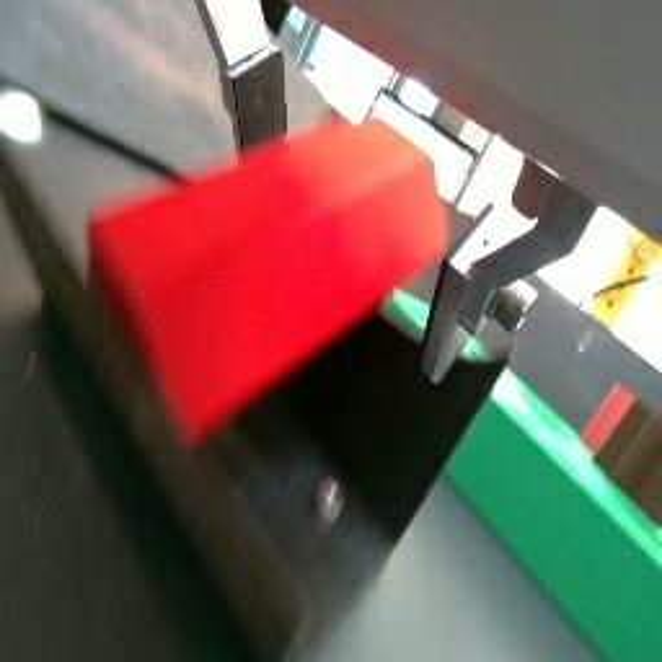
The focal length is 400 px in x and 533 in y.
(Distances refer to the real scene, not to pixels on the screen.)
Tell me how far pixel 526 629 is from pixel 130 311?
0.643 ft

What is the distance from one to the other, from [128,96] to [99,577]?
30.5cm

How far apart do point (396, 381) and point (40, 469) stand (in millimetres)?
109

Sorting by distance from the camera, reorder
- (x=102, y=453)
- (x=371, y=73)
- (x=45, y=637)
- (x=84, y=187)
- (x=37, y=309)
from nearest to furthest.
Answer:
1. (x=45, y=637)
2. (x=102, y=453)
3. (x=37, y=309)
4. (x=84, y=187)
5. (x=371, y=73)

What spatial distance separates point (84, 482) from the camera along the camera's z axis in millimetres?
97

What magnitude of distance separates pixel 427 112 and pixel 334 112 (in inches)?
73.79

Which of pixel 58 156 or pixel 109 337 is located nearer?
pixel 109 337

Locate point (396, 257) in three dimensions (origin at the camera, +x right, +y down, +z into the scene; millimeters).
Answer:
(22, -17, 121)

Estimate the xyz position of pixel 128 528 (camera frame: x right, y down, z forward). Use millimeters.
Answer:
(-47, 35, 96)

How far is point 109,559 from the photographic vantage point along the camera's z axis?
0.088 m

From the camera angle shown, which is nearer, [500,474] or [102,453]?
[102,453]

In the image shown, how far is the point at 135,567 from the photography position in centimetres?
9.0

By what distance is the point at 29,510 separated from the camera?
3.36 inches

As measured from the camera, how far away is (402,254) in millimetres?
122

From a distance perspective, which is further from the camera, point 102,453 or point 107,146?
point 107,146

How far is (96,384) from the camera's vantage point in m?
0.122

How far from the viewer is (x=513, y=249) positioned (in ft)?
0.340

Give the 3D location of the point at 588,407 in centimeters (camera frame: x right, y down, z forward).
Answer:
(32.1, 6.9, 48.4)

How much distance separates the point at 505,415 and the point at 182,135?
0.312 metres

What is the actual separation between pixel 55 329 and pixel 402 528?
0.129 m

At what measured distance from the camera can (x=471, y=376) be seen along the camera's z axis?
0.450ft

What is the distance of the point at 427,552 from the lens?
177 mm

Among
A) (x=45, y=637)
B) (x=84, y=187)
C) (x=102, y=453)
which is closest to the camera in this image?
(x=45, y=637)
